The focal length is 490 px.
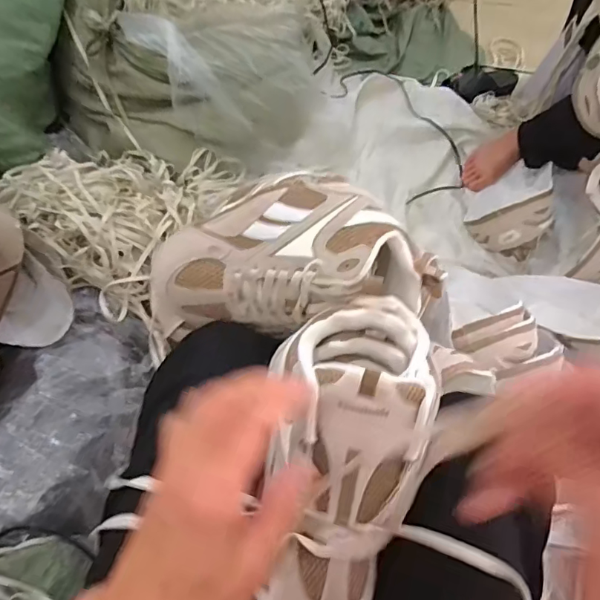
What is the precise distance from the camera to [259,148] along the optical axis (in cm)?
102.4

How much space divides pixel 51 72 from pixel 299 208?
87.3cm

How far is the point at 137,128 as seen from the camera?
0.996 metres

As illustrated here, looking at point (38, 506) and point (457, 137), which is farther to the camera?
point (457, 137)

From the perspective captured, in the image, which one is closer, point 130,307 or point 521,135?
point 130,307

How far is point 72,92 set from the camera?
101.4cm

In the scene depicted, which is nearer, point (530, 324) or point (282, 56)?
point (530, 324)

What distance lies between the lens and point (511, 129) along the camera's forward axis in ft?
3.764

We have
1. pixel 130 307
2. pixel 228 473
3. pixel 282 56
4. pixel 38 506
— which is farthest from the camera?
pixel 282 56

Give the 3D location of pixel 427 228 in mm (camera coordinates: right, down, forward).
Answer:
(264, -148, 1018)

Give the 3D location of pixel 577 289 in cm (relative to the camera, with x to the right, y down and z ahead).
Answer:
(47.8, -1.7, 84.8)

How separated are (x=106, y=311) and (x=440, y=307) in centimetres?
51.6

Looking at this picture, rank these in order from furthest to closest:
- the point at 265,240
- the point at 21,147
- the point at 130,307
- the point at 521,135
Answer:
1. the point at 521,135
2. the point at 21,147
3. the point at 130,307
4. the point at 265,240

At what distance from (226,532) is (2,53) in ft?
2.908

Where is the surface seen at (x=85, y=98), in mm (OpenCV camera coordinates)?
(-441, -414, 1009)

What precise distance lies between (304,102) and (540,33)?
0.825m

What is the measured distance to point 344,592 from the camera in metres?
0.344

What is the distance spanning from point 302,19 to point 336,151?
1.020 ft

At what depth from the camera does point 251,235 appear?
16.35 inches

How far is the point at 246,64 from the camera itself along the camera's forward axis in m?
0.955

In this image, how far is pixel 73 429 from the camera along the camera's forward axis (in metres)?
0.673

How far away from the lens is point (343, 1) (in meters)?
1.291

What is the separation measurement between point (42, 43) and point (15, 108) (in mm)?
161
